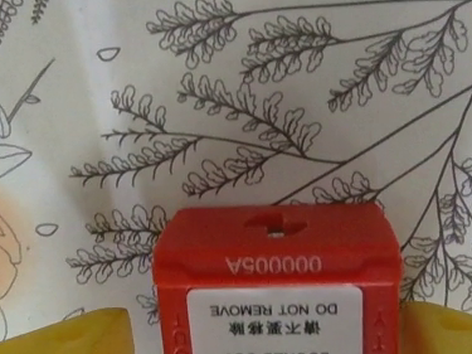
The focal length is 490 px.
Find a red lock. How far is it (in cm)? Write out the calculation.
Location: (280, 296)
Edges: (161, 327), (397, 327)
Span in the image = 397 - 161 = 236 px
Real span ≈ 3.7 cm
Distance from the camera = focal length · real span / span in the image = 490 · 3.7 / 236 = 7.7 cm
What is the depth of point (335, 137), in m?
0.089
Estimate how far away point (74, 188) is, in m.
0.096
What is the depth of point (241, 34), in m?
0.086
